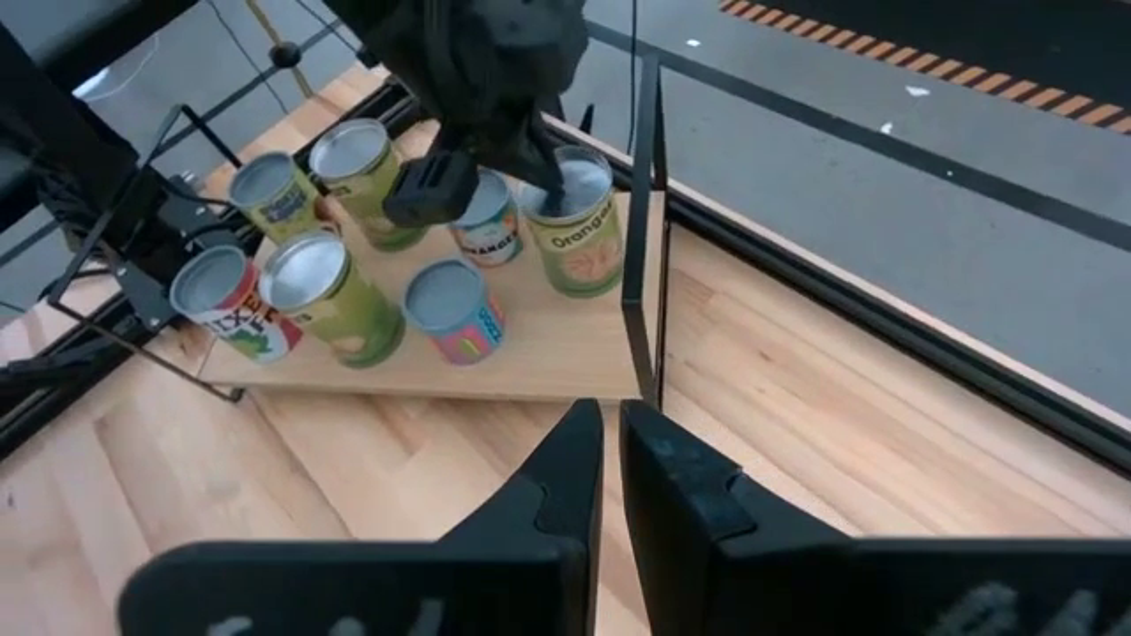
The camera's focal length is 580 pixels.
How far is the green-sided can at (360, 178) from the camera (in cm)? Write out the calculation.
Real span ~ 11.6 cm
Endpoints: (339, 126), (391, 252)
Apparent span = sqrt((391 - 339)**2 + (252 - 126)**2) = 136 px
Depth = focal length * real span / apparent span = 580 * 11.6 / 136 = 49.5 cm
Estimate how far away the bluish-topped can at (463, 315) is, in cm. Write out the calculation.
Real span ~ 8.2 cm
Endpoints: (421, 271), (494, 348)
Apparent span = sqrt((494 - 421)**2 + (348 - 271)**2) = 106 px
Depth = focal length * real span / apparent span = 580 * 8.2 / 106 = 44.9 cm
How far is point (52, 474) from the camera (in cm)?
55.2
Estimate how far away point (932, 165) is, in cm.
153.1
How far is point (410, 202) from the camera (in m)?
0.31
